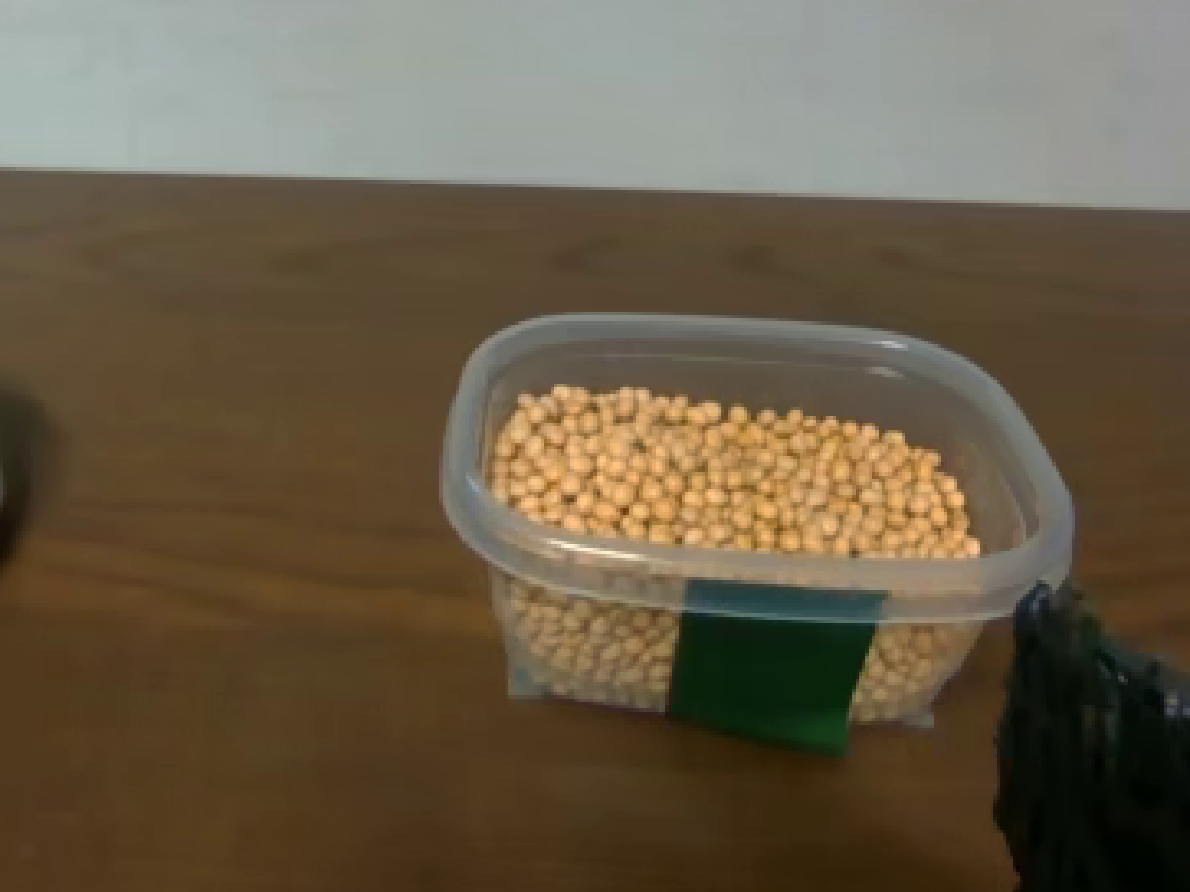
- Find the true width of the tub. Round it.
- 6 inches
- How far off is the tub from whoever took this picture?
A: 20 inches B: 71 inches C: 38 inches D: 11 inches
- D
